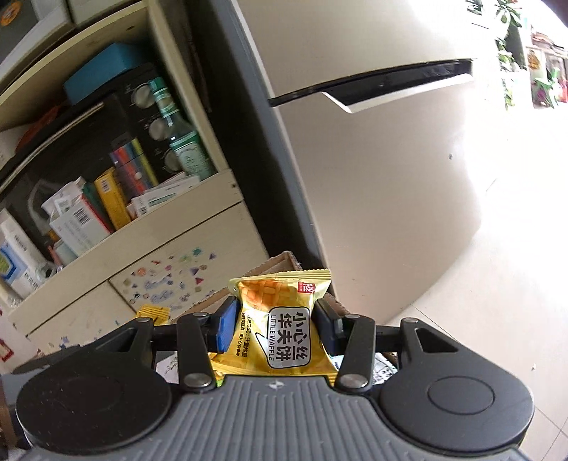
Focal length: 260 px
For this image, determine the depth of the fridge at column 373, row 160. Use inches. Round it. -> approximately 14 inches
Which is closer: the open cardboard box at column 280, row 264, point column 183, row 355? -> point column 183, row 355
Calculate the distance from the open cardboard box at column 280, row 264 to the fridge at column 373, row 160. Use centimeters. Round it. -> approximately 21 centimeters
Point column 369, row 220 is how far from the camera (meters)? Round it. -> approximately 0.41 meters
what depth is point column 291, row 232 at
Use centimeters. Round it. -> approximately 54 centimeters
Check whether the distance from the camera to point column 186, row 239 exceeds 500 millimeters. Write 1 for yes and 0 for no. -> 0
